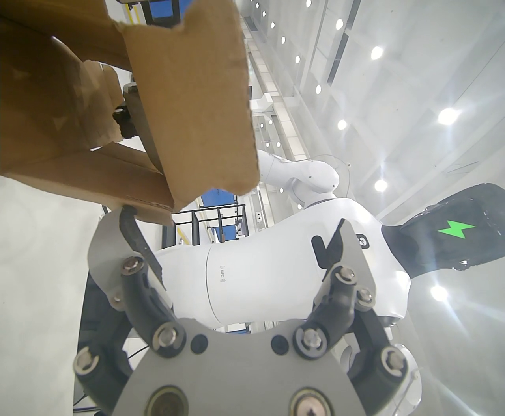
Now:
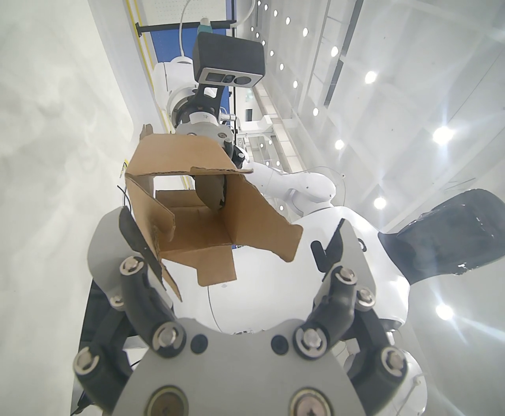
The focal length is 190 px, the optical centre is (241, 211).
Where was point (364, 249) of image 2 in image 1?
[366, 246]
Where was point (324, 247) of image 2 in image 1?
[325, 244]
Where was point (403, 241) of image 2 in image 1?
[407, 235]
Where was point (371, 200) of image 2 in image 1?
[372, 182]
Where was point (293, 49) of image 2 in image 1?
[295, 21]
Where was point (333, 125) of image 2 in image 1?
[337, 103]
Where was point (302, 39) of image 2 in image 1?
[305, 10]
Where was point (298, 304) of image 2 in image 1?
[297, 298]
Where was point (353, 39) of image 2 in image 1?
[359, 11]
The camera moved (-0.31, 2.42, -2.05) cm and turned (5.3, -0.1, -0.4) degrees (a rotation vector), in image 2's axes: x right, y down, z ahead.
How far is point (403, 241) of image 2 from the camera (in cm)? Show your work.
In image 1: (407, 235)
Lens distortion: too large to triangulate
Depth ≈ 44.6 cm
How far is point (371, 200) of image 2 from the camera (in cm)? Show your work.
In image 1: (372, 182)
Lens distortion: small
With the camera's turn undone = (372, 182) rotated by (-5.3, 0.1, 0.4) degrees = (371, 201)
Parallax in y = 201 − 200 = 1 px, too small to triangulate
Depth ≈ 433.6 cm
